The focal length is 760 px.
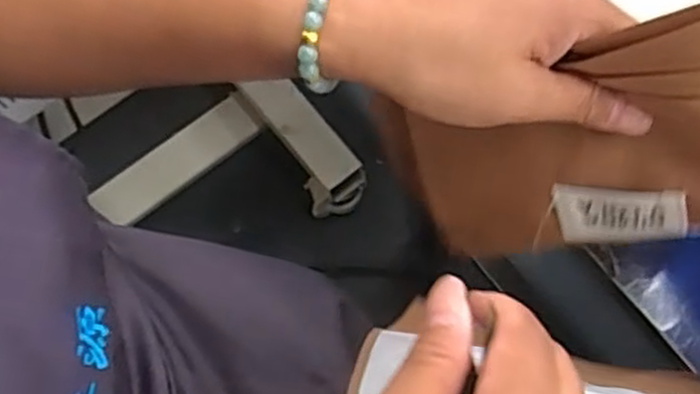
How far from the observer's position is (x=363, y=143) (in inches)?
45.97

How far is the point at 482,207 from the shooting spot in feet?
1.240

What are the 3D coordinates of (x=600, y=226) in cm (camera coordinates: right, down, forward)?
(12.3, 1.4, 36.3)

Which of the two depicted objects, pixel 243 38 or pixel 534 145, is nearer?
pixel 243 38

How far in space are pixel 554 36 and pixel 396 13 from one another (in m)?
0.060

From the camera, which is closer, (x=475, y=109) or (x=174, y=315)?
(x=475, y=109)

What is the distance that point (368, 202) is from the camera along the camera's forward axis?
46.57 inches

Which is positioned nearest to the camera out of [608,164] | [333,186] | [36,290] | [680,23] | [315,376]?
[36,290]

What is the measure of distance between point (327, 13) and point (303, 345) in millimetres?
186

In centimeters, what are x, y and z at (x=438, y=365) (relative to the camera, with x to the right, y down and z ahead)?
(2.7, 5.2, 23.2)

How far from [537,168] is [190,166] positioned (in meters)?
0.873

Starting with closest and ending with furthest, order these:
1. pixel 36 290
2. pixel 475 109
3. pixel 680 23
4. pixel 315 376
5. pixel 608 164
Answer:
pixel 36 290, pixel 680 23, pixel 475 109, pixel 608 164, pixel 315 376

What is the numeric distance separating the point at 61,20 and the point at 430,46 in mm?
156

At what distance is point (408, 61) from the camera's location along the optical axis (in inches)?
11.24

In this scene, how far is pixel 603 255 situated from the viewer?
53.3cm

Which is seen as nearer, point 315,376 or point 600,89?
point 600,89

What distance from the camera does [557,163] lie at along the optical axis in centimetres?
34.0

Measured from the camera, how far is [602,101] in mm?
302

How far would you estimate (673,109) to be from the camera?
0.289 metres

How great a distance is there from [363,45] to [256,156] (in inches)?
36.03

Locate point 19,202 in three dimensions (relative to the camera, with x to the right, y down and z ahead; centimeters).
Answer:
(-8.7, 0.2, 20.9)

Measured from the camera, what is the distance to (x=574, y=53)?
29.3 cm

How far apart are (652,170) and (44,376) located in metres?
0.248
